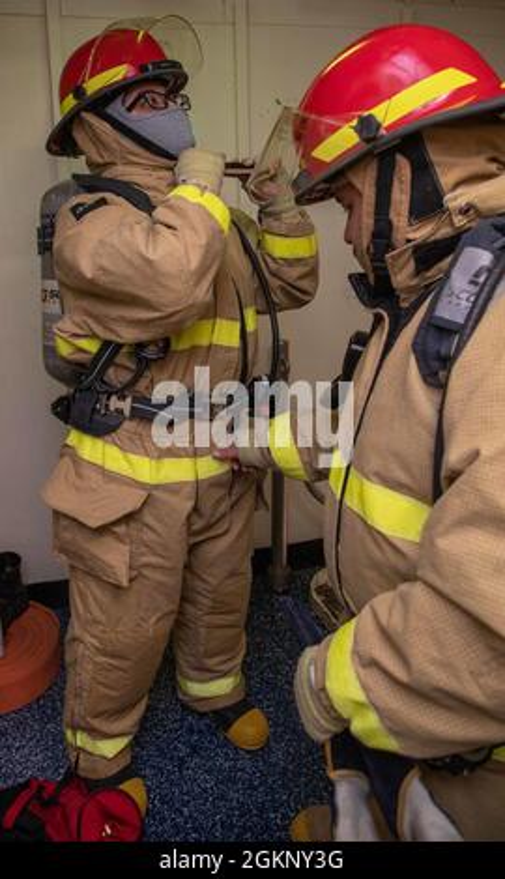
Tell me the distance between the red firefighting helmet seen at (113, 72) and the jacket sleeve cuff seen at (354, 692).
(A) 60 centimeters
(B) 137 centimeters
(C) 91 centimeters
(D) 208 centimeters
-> (B)
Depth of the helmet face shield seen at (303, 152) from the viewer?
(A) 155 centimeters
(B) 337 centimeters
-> (A)
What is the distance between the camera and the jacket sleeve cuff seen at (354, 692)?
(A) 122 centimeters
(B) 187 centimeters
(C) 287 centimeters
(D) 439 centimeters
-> (A)
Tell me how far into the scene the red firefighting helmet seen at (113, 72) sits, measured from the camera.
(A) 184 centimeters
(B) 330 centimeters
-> (A)
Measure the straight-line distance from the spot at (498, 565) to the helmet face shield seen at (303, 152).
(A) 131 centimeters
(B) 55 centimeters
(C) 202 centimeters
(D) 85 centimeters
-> (D)
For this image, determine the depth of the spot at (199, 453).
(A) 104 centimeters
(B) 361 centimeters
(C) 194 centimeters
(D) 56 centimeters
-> (C)
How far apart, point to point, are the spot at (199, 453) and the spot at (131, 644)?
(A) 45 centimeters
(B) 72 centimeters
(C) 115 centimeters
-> (A)
